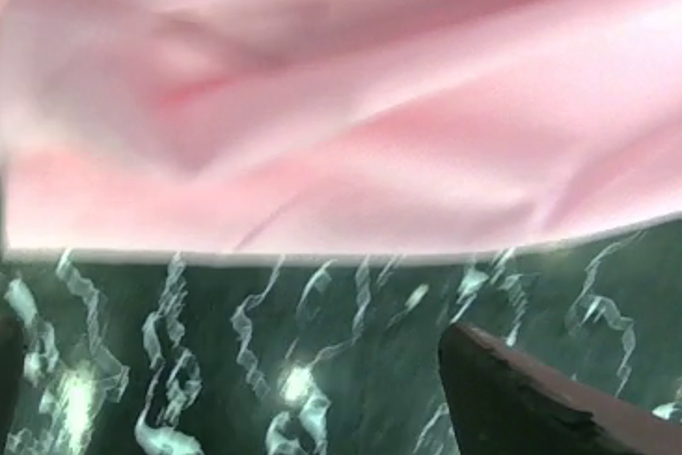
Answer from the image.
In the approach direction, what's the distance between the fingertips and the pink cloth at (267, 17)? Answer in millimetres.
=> approximately 102 mm
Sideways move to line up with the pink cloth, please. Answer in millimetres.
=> right by 8 mm
